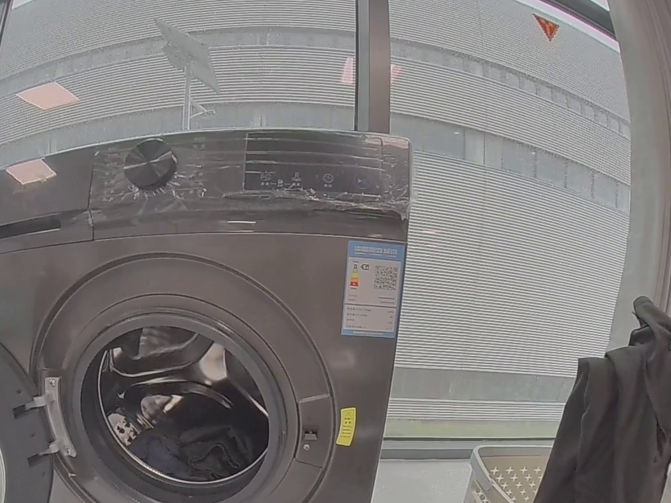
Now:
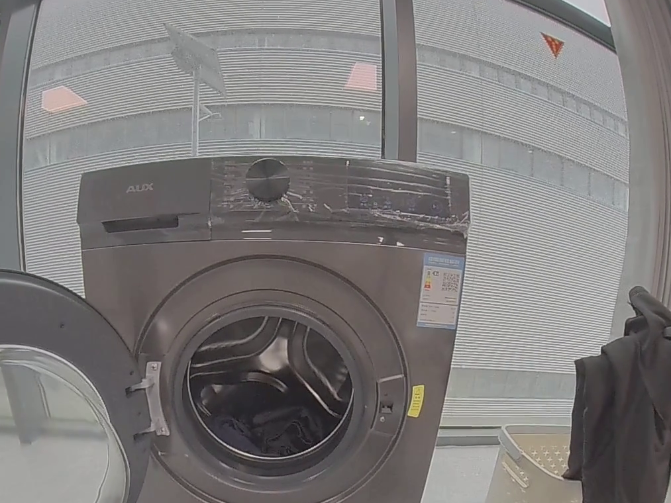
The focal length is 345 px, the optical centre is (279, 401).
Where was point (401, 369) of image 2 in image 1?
[325, 387]
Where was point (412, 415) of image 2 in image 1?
[343, 443]
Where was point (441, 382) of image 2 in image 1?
[380, 401]
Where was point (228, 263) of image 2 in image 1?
[116, 266]
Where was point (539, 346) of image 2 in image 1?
[531, 351]
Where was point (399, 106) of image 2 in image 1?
[369, 89]
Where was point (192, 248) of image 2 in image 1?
[78, 251]
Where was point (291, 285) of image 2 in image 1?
[186, 288]
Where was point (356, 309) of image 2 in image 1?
[266, 314]
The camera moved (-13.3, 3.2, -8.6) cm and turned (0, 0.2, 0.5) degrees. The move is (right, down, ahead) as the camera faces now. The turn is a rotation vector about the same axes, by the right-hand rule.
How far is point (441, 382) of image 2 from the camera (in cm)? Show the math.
In image 1: (380, 401)
Lens distortion: too large to triangulate
Depth by eye: about 52.4 cm
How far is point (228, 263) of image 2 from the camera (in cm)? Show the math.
In image 1: (116, 266)
Lens distortion: too large to triangulate
Depth by eye: about 47.2 cm
